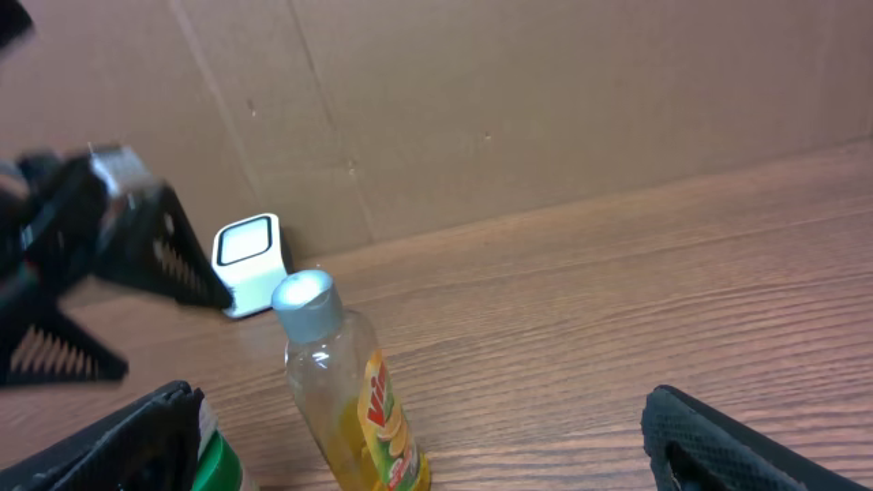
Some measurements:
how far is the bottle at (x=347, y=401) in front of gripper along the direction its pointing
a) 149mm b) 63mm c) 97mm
c
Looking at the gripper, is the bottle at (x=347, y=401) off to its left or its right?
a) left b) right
a
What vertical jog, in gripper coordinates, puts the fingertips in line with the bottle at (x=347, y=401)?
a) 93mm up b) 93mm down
b
